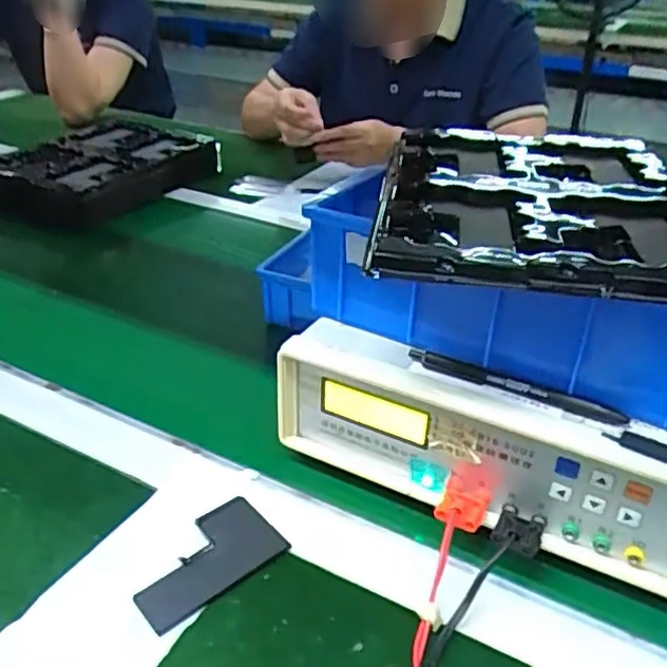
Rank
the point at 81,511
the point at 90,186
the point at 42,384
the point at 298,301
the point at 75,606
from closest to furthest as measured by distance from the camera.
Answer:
the point at 81,511 < the point at 75,606 < the point at 42,384 < the point at 298,301 < the point at 90,186

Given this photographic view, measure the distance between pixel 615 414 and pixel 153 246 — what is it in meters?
0.615

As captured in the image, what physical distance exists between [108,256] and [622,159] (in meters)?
0.623

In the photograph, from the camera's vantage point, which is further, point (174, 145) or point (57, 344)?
point (174, 145)

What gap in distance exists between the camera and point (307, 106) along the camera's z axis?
1.083 m

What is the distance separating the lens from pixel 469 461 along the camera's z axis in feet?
1.428

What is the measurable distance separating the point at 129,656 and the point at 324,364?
0.292m

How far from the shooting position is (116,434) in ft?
1.798

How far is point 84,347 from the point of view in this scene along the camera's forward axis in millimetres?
703

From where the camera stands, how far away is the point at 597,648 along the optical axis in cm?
38.7

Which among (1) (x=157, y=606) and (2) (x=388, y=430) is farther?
(2) (x=388, y=430)

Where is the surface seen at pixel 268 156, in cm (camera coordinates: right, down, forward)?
(-12.5, -34.0, 125.8)

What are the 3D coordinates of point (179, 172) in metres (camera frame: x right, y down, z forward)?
(-0.250, -0.262, 1.063)

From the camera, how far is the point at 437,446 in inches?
17.45

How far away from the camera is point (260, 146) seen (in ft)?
4.309

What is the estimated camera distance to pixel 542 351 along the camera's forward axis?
1.375 feet

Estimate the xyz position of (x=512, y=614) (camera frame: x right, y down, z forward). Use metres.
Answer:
(0.110, 0.173, 0.402)

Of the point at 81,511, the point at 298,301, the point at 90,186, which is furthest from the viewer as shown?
the point at 90,186

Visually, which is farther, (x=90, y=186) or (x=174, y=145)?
(x=174, y=145)

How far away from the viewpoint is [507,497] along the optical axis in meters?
0.433

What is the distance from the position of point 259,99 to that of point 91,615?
1.068 meters

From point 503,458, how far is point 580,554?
0.078 m

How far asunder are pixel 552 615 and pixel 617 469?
0.340 feet
